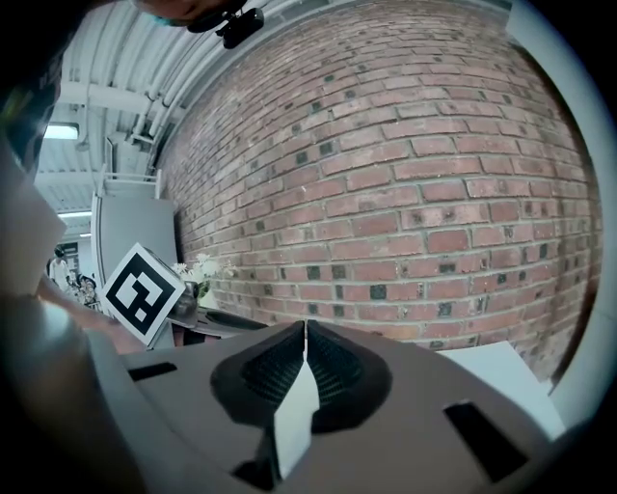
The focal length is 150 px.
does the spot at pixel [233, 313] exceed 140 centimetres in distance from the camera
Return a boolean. False
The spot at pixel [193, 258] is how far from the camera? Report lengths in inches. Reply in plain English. The camera sees the spot at pixel [193, 258] at a depth of 31.2 inches.
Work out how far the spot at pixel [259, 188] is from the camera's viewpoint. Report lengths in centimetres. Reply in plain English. The spot at pixel [259, 188] sits 47.9 centimetres from the camera.
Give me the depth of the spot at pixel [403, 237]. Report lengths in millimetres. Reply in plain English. The spot at pixel [403, 237] sits 306 millimetres from the camera.
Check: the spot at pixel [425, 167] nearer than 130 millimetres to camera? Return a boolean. False
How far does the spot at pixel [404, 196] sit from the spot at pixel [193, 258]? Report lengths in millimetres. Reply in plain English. Measured in 3D, the distance from the spot at pixel [193, 258] to the spot at pixel [404, 196] is 1094 millimetres.
